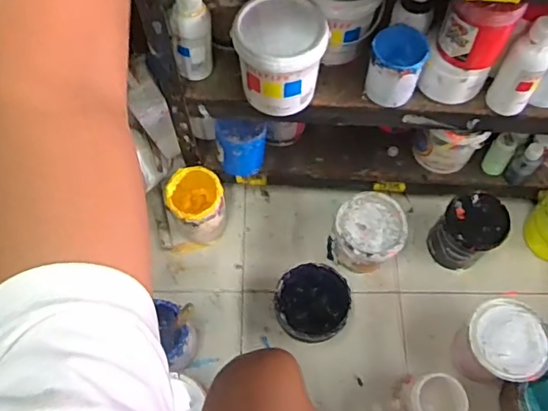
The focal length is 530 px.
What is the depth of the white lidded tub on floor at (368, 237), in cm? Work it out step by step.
Edge pixels: (366, 191), (366, 273)
True span ≈ 15.4 cm
Span in pixels = 273 − 191 = 82 px
Depth = focal length × true span / span in pixels = 530 × 15.4 / 82 = 99.5 cm
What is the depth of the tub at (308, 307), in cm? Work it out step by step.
Edge pixels: (312, 262), (312, 342)
True span ≈ 14.1 cm
Span in pixels = 342 − 262 = 80 px
Depth = focal length × true span / span in pixels = 530 × 14.1 / 80 = 93.4 cm
